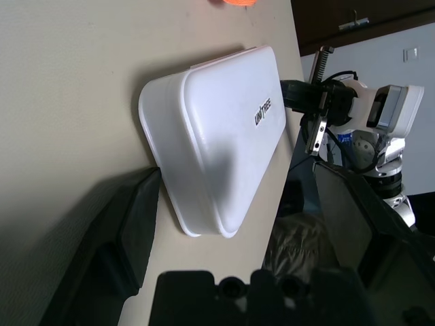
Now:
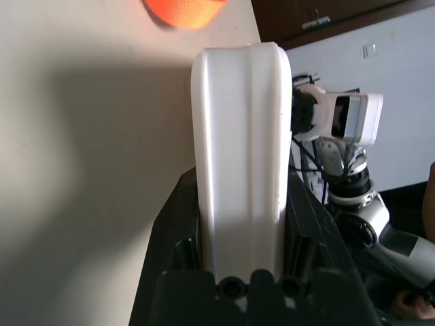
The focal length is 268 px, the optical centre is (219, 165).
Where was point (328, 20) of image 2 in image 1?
[367, 21]
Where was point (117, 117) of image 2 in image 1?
hidden
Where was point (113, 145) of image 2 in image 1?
hidden
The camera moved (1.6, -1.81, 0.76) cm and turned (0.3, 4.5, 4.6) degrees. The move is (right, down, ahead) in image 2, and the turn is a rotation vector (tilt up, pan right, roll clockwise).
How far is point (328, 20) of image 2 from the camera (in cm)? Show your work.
Match in image 1: (367, 21)
Lens distortion: small
With the camera's turn undone = (367, 21) rotated by (-0.3, -4.5, -4.6) degrees = (329, 18)
Parallax in y = 18 − 20 = -2 px, too small to triangulate
Estimated depth ≈ 205.9 cm
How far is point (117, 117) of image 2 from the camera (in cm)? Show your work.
Match in image 1: hidden, so can't triangulate
Estimated depth ≈ 14.8 cm
